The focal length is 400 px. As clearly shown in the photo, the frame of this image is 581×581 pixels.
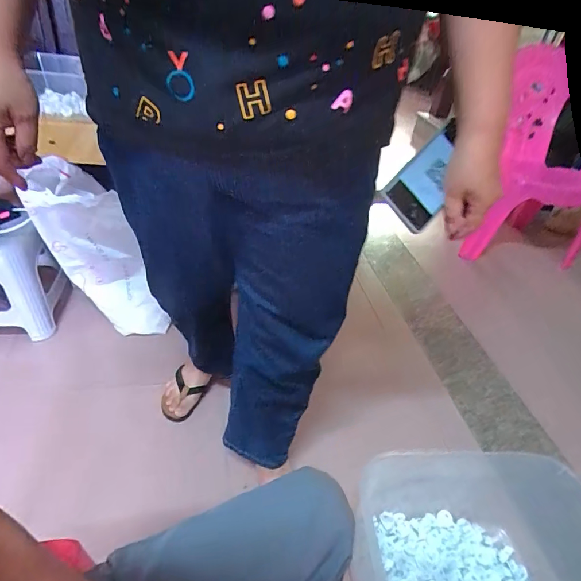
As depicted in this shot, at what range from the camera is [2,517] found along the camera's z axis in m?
0.35

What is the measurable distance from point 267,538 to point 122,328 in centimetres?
95.6

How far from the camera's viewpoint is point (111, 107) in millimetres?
453

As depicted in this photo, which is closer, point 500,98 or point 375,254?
point 500,98

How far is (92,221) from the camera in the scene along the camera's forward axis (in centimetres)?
94.5

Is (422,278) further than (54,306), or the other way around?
(422,278)

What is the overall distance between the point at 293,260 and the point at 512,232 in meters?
1.86

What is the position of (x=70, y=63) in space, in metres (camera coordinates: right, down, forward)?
(-0.689, -0.711, 1.238)

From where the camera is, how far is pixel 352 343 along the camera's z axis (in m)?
1.39

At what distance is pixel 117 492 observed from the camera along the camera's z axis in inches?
40.32

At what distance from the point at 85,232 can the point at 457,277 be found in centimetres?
157.3

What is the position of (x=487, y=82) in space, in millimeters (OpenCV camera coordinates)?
(211, -223, 424)

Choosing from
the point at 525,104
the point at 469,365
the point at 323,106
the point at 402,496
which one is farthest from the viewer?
the point at 525,104

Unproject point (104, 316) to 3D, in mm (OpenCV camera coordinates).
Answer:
(-576, 79, 1227)

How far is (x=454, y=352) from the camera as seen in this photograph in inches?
53.79

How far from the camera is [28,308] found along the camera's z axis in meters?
1.13

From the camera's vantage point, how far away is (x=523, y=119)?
6.233ft

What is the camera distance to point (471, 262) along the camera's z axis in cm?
188.2

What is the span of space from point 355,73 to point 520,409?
45.38 inches

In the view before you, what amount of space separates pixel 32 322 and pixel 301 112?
1.07m

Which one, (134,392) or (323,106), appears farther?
(134,392)

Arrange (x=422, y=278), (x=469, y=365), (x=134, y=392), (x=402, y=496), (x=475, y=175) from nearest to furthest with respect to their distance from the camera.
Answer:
1. (x=475, y=175)
2. (x=402, y=496)
3. (x=134, y=392)
4. (x=469, y=365)
5. (x=422, y=278)

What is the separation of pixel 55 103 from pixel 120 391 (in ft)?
3.12
